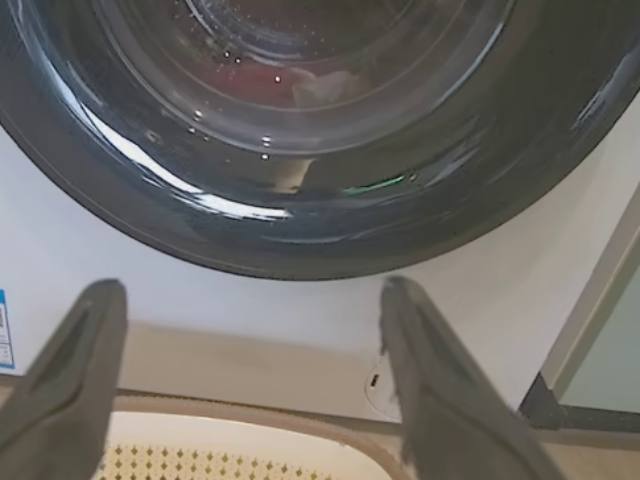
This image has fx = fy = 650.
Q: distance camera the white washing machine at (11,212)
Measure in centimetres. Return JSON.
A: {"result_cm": 56.3}
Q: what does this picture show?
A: a close view of a white washing machine with a dark round door, with two grey gripper fingers in front and part of a cream basket below.
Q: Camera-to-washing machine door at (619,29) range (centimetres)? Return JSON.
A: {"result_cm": 44.1}
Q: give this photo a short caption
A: gripper facing a front-load washer
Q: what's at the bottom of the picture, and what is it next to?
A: a cream basket with small holes is on the floor in front of the washing machine.
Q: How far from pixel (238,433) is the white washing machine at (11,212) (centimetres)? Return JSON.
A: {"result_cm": 27.8}
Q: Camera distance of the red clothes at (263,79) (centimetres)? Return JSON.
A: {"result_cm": 50.9}
